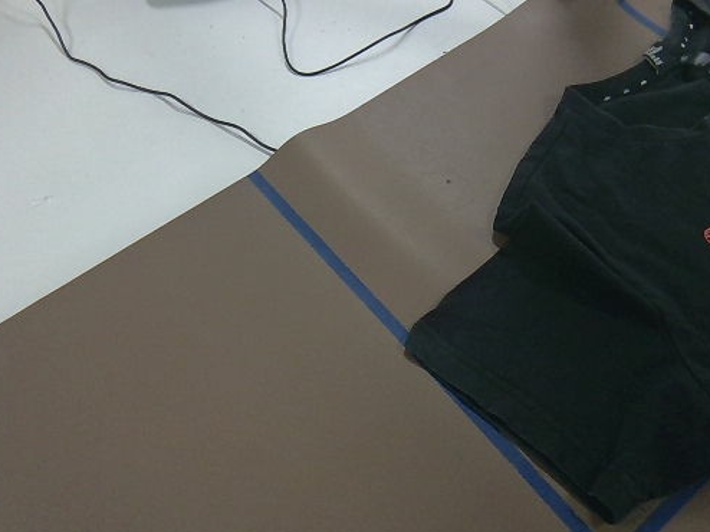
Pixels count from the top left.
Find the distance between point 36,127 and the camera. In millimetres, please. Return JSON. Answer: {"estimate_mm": 771}
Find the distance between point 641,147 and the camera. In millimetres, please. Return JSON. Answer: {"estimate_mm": 548}
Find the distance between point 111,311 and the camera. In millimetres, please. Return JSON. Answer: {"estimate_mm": 513}
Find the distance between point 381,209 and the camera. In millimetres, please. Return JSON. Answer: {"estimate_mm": 543}
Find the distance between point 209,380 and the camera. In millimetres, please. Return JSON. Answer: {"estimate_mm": 478}
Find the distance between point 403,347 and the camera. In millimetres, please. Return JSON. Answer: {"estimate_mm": 478}
